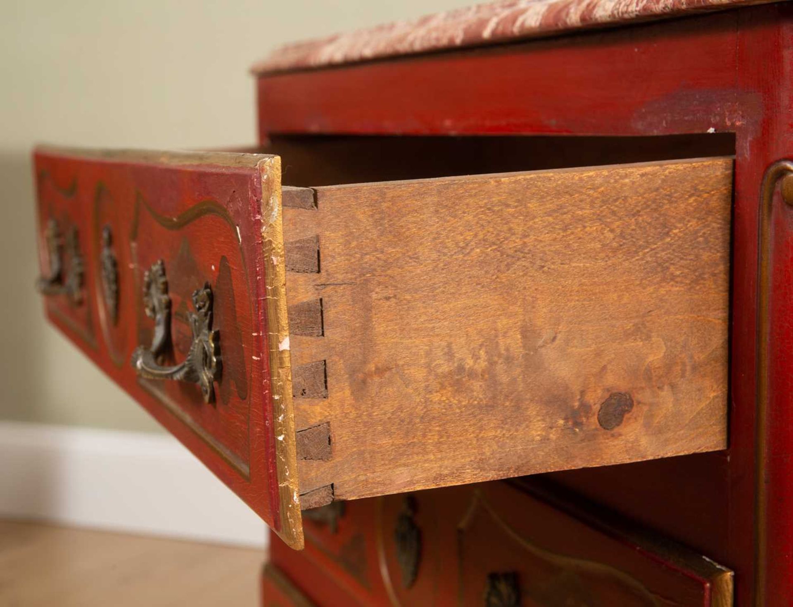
Q: Can you tell how far the wooden drawer box is from the camera (centimeters)?
A: About 86.6 cm
Q: Is point (328, 223) more distant from the camera than 34 cm?
A: Yes
Q: in the picture how much farther away point (464, 39) is than point (706, 412)
Give it in centimeters.
A: About 16.0 cm
Q: I want to know how far the wooden drawer box @ (397, 315) is from the brass drawer handle @ (160, 341). Give it in centimeters.
A: About 20.5 cm
Q: Find the distance between the brass drawer handle @ (160, 341) and the camera. Give it in centimeters.
A: About 100.5 cm
Q: Estimate, in the real 3D scene, the distance from point (363, 465) to point (328, 223). Give it in centimeters.
A: About 13.7 cm
Q: Tell me the distance from the viewpoint to point (363, 465). Give it in centimeters.
A: About 87.8 cm
Q: Straight-line distance, point (464, 39) to point (706, 412) (centimeters)?
A: About 32.5 cm
